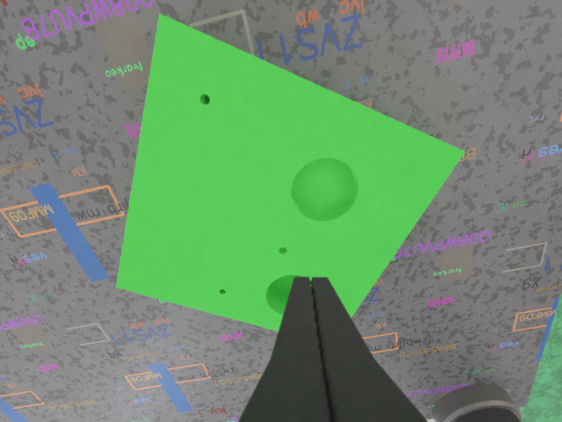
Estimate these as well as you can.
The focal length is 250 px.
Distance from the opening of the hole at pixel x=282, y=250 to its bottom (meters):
0.003 m
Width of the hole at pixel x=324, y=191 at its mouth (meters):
0.042 m
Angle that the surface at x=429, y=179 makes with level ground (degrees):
0°
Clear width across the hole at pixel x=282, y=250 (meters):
0.006 m
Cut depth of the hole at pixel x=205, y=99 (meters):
0.008 m
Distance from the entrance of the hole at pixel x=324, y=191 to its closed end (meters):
0.009 m
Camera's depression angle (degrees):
66°
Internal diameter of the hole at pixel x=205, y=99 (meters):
0.005 m
